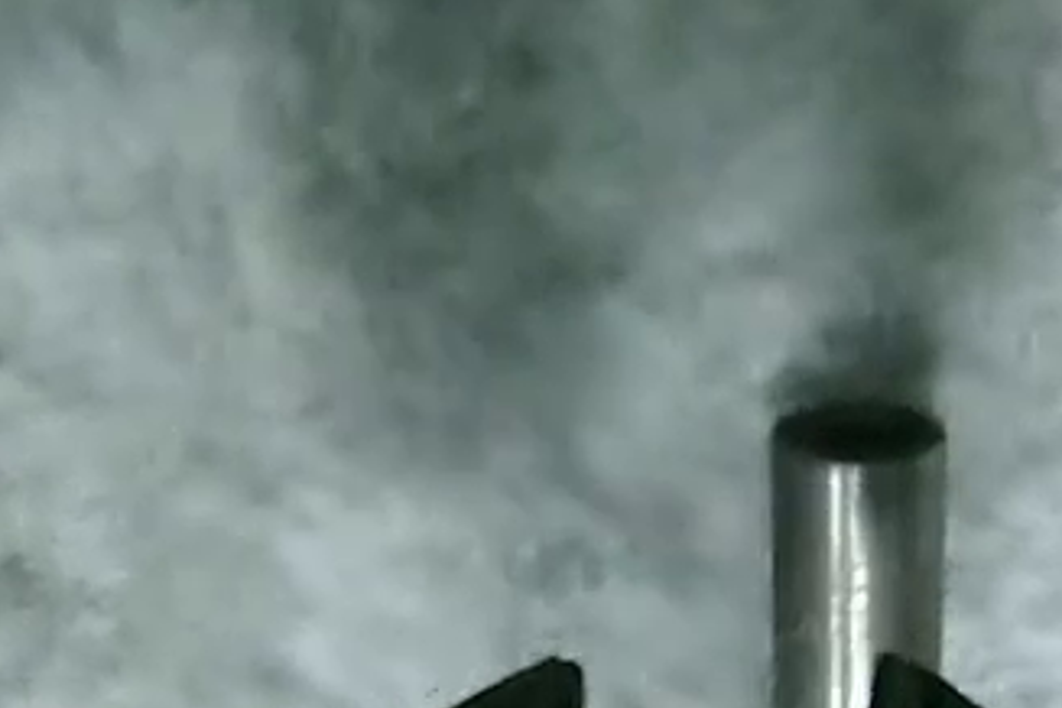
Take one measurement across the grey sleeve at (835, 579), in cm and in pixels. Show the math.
True size ≈ 1.7 cm
Edges: (774, 579), (943, 579)
Apparent size = 943 − 774 = 169 px
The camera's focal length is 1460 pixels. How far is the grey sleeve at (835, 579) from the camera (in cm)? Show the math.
Distance from the camera = focal length × true size ÷ apparent size = 1460 × 1.7 ÷ 169 = 14.7 cm
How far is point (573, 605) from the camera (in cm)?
15.0
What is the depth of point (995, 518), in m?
0.162
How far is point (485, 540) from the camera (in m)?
0.145
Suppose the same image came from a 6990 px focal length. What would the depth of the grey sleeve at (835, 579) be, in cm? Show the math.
Distance from the camera = focal length × true size ÷ apparent size = 6990 × 1.7 ÷ 169 = 70.3 cm
